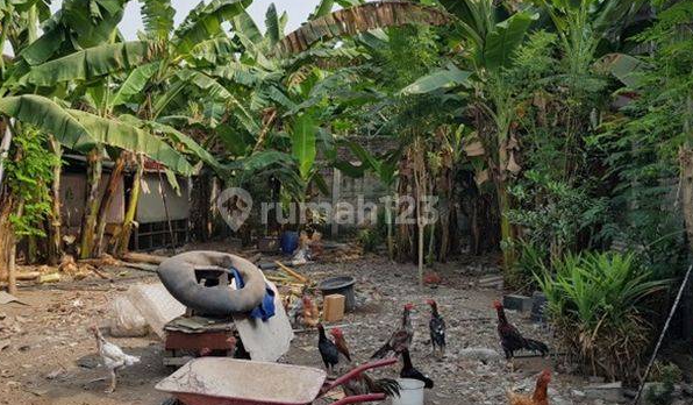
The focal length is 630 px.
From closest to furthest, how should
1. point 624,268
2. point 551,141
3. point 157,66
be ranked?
point 624,268, point 551,141, point 157,66

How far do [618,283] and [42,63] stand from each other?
8.01 meters

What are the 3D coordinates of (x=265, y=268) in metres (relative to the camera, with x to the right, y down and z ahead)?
(-1.70, 1.38, 13.13)

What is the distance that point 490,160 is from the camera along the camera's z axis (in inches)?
418

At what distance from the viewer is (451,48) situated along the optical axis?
38.7ft

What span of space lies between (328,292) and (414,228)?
190 inches

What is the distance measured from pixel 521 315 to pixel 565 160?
2.33 m

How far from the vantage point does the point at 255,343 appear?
18.6ft

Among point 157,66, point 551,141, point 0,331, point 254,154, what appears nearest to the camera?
point 0,331

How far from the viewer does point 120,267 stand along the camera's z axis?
1248cm

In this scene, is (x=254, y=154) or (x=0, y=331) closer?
(x=0, y=331)

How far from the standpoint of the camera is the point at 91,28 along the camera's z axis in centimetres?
906

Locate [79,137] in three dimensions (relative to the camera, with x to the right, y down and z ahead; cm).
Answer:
(-347, -84, 809)

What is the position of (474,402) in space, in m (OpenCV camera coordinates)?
(1.12, 1.74, 5.48)

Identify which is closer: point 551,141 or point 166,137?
point 551,141

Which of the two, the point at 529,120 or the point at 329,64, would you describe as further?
the point at 329,64

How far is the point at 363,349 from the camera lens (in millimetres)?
7229

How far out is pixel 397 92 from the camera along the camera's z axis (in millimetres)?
10386

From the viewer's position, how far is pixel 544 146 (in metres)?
8.98

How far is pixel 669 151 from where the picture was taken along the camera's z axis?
5.51m

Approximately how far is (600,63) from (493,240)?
6.14m

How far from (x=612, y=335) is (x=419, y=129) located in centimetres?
616

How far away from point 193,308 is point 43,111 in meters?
4.10
